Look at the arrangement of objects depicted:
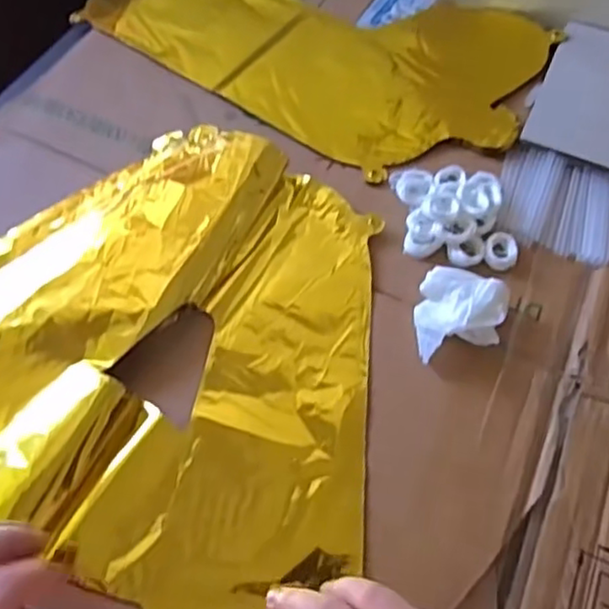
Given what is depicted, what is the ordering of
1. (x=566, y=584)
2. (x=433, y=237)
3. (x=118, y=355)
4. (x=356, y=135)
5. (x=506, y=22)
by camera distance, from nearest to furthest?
(x=566, y=584)
(x=118, y=355)
(x=433, y=237)
(x=356, y=135)
(x=506, y=22)

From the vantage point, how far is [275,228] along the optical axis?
0.465m

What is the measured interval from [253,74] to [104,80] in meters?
0.127

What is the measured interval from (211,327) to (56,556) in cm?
15.1

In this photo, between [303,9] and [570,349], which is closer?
[570,349]

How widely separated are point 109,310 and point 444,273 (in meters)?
0.216

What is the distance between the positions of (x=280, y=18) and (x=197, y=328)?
12.63 inches

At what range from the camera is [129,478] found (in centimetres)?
39.3

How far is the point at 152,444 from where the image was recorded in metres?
0.400

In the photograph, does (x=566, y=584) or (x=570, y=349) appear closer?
(x=566, y=584)

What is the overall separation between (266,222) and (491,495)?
0.229 m

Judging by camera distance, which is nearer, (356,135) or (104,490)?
(104,490)

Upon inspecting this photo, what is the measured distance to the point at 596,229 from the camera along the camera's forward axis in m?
0.468

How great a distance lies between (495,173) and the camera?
1.626 ft

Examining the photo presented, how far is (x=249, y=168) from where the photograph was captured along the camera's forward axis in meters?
0.456

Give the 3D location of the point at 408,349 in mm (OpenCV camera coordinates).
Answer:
(67, 27, 424)

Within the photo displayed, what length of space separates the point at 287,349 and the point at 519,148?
247mm

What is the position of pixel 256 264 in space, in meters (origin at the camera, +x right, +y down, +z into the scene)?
(-0.033, -0.029, 0.452)

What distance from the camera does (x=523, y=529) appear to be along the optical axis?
0.384m

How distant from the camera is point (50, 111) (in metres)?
0.534

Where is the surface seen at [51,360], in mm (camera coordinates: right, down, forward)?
(-152, 32, 410)

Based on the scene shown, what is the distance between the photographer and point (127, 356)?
0.413m

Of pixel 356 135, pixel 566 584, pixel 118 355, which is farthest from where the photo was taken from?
pixel 356 135
